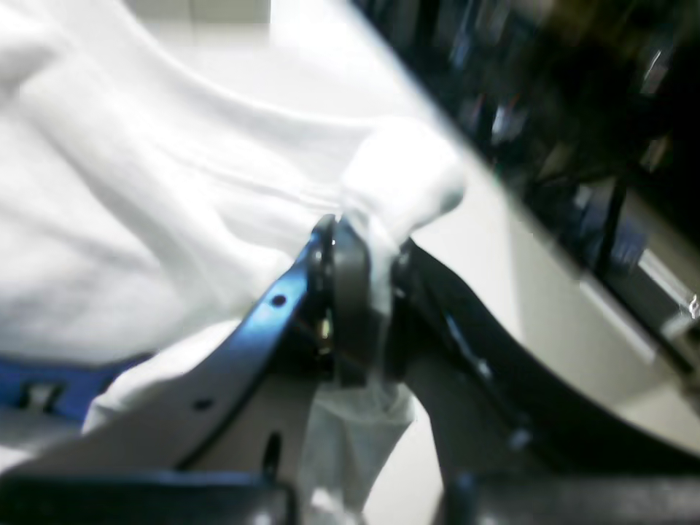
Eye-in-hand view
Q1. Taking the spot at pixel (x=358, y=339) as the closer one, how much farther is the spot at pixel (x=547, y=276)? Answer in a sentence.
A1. Measured from the camera, the spot at pixel (x=547, y=276) sits behind the spot at pixel (x=358, y=339) by 29.2cm.

